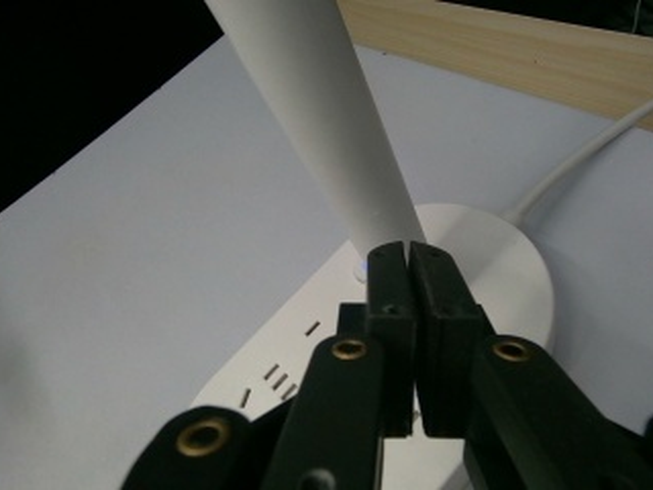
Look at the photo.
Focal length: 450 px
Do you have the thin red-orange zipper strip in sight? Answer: no
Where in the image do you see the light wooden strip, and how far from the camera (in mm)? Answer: column 582, row 70, 273 millimeters
